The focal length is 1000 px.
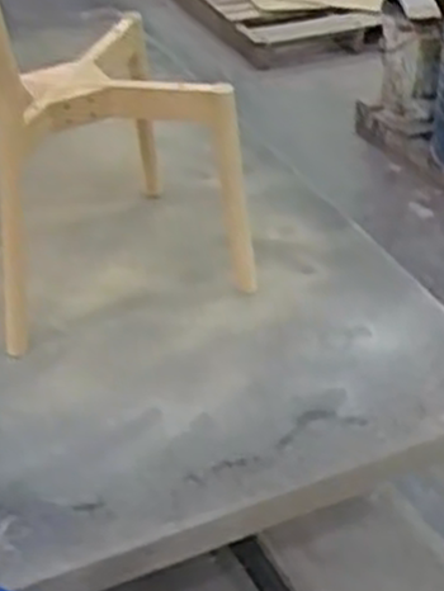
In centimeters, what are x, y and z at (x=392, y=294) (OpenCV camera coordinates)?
(33.3, -0.1, 194.4)

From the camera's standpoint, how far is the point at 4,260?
1973 millimetres

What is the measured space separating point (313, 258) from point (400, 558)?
2.072 ft

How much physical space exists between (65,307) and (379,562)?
0.769 m

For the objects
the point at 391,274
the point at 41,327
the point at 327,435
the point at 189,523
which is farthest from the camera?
the point at 391,274

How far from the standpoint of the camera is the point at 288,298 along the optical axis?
1.913m

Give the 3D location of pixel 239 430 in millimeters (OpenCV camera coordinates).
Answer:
(28, 223, 1640)

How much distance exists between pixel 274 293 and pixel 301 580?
55.9 centimetres

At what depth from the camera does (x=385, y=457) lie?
161.2cm

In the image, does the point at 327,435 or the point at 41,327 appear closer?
the point at 327,435

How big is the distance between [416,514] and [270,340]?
0.478 m

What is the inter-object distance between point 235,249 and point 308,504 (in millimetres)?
606

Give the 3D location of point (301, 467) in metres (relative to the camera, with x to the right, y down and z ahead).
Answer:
(0.127, 0.275, 1.584)

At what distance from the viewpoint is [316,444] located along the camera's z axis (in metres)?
1.625

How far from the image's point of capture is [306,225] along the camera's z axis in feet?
7.042

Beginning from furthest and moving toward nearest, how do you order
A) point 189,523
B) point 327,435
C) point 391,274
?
point 391,274 > point 327,435 > point 189,523

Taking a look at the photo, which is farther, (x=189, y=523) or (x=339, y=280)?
(x=339, y=280)

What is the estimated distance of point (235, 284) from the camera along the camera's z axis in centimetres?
196.4

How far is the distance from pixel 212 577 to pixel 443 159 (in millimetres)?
1521

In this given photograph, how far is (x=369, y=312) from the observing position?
189.2 cm

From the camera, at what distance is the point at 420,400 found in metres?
1.696

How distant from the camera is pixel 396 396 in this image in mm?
1701

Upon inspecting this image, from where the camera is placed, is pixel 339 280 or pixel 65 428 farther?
pixel 339 280
